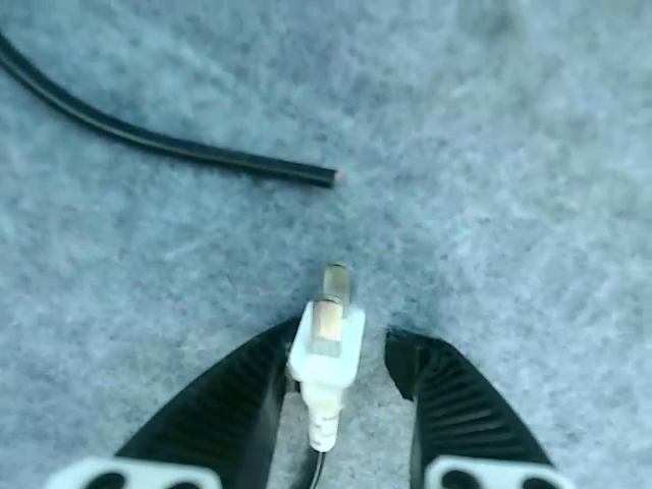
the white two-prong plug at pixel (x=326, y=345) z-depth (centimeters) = 11.5
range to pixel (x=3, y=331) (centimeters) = 14.4
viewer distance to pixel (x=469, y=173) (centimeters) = 12.4
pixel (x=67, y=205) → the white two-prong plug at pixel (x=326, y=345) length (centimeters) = 8.3
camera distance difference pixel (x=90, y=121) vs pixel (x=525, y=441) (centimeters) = 3.1
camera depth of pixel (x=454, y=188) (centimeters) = 12.5
